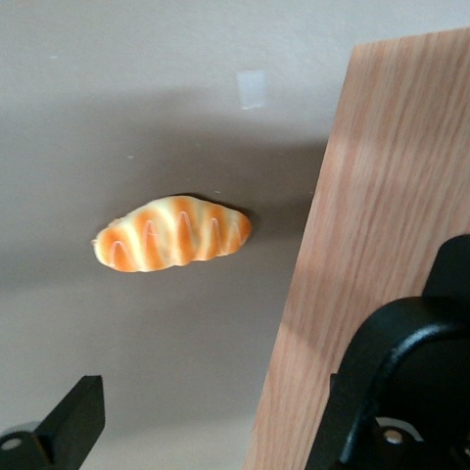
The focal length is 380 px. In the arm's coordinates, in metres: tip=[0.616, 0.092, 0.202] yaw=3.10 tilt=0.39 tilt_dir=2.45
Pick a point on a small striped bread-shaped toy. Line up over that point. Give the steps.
Small striped bread-shaped toy: at (175, 230)
Going straight down, the gripper lands at: (159, 228)
Offset right in the image: about 0.013 m
Offset up in the image: about -0.002 m
Image right, in the arm's axes = (cos(yaw), sin(yaw)) = (cos(3.10), sin(3.10)) = (-0.999, 0.042)
Image up, in the arm's axes = (-sin(yaw), cos(yaw)) = (-0.042, -0.999)
Move = offset right * image right + offset up * image up = 0.013 * (-0.999, 0.042) + (-0.002) * (-0.042, -0.999) = (-0.013, 0.003) m
Target = tip + move = (0.616, 0.092) + (-0.013, 0.003) = (0.603, 0.095) m
Length of the move = sqrt((-0.013)^2 + 0.003^2) = 0.013 m
Lined up before moving (within 0.02 m)? 0.013 < 0.02, so yes
